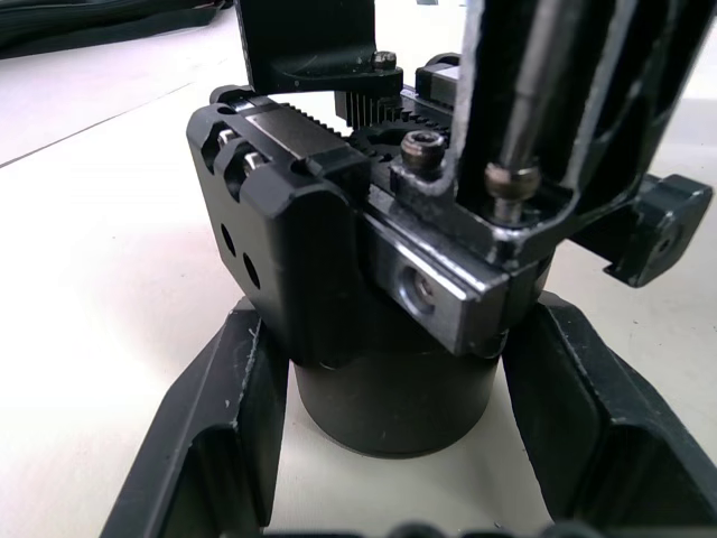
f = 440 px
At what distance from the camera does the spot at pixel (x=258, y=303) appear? 0.071 m.
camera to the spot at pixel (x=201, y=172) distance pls 0.075 m.
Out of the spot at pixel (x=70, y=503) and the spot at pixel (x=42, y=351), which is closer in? The spot at pixel (x=70, y=503).
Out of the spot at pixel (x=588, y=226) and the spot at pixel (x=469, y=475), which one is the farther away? The spot at pixel (x=469, y=475).
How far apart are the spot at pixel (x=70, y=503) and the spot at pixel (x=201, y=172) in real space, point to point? 0.069 m.
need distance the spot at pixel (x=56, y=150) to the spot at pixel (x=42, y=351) 0.145 m.
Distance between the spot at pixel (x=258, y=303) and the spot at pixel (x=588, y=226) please 0.052 m.
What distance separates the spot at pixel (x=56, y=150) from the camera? 0.217 m.
